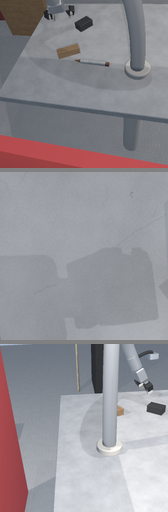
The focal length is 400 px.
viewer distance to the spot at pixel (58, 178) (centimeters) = 20.7
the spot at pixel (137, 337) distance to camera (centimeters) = 20.7
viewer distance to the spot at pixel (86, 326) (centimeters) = 20.5
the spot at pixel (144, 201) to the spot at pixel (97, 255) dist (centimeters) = 3.8
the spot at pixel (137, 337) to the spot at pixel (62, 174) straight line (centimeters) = 9.4
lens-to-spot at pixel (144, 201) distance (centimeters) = 21.0
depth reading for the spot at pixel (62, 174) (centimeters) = 20.7
